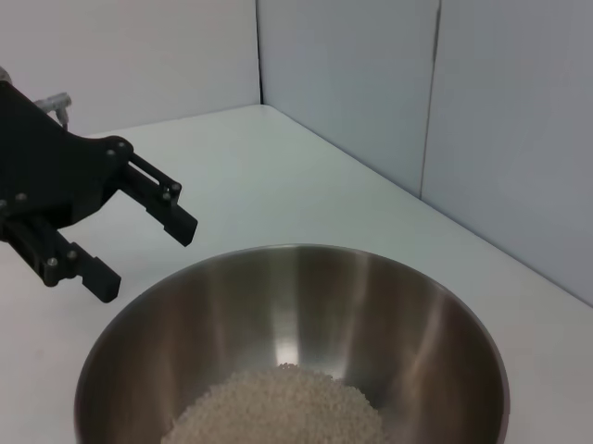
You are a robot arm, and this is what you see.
point (532, 171) compared to point (465, 365), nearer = point (465, 365)
point (426, 208) distance from lens = 626 millimeters
nearer to lens (point (549, 356) / point (488, 43)) = point (549, 356)
